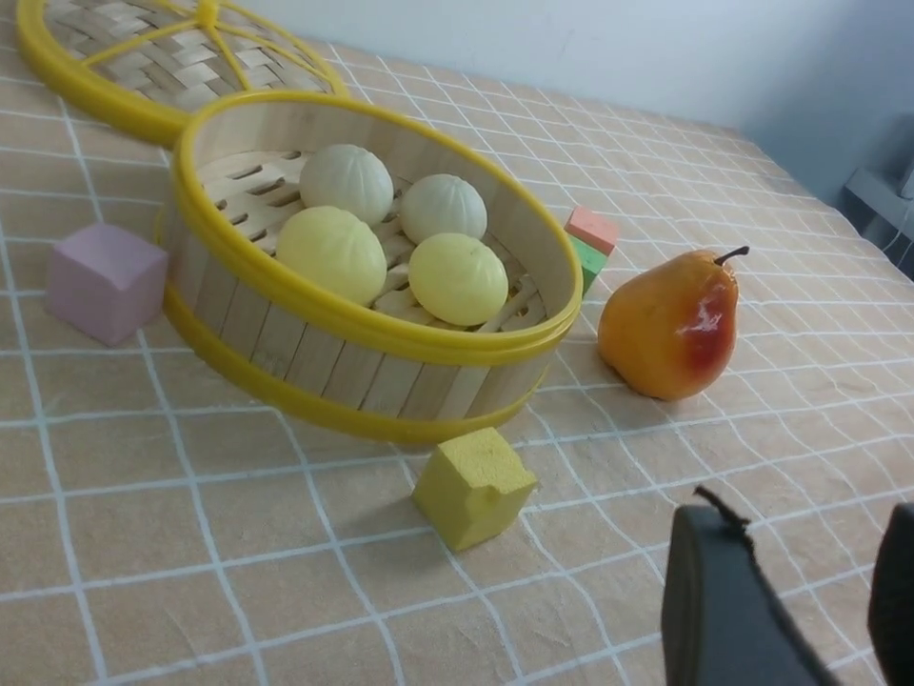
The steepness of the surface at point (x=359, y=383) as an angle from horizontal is 89 degrees.
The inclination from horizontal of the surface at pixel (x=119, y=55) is 14 degrees.
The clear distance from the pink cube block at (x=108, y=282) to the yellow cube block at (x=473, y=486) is 0.140 metres.
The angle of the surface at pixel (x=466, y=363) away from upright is 1 degree.
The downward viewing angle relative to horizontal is 33 degrees.
